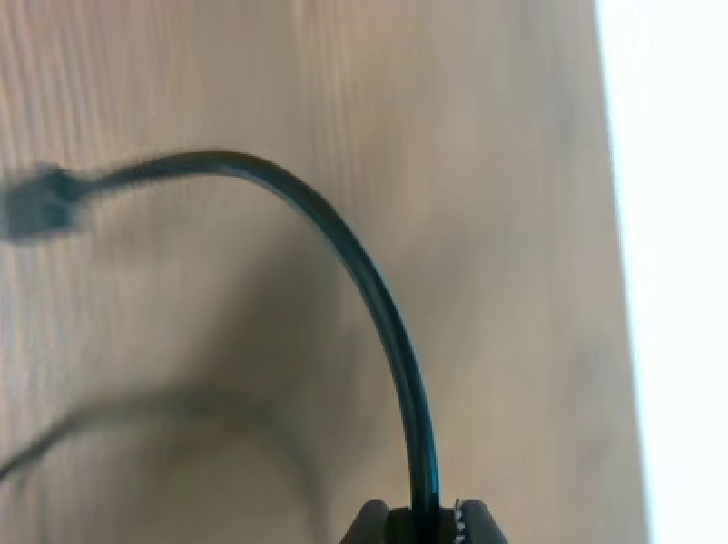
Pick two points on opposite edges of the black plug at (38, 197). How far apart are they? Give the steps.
Actual size ≈ 3.2 cm
Edges: (32, 237), (44, 168)
Apparent size = √((44 − 32)² + (237 − 168)²) = 70 px
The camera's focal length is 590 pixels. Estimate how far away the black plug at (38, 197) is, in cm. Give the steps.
Depth = focal length × actual size ÷ apparent size = 590 × 3.2 ÷ 70 = 27.0 cm
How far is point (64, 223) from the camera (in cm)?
26.4
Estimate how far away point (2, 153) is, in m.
0.249
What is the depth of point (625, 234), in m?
0.579
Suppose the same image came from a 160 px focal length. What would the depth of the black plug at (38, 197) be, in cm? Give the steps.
Depth = focal length × actual size ÷ apparent size = 160 × 3.2 ÷ 70 = 7.3 cm
